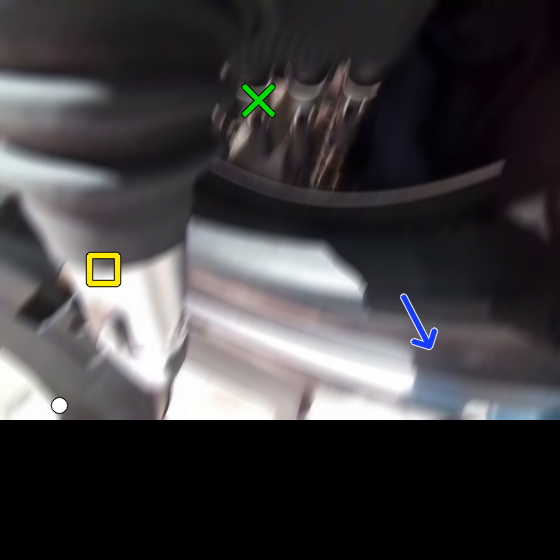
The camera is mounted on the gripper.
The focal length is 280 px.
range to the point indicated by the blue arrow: 4.6 in
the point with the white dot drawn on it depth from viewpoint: 5.7 in
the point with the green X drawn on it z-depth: 4.9 in
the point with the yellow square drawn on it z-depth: 2.6 in
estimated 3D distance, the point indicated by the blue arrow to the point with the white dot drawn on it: 7.3 in
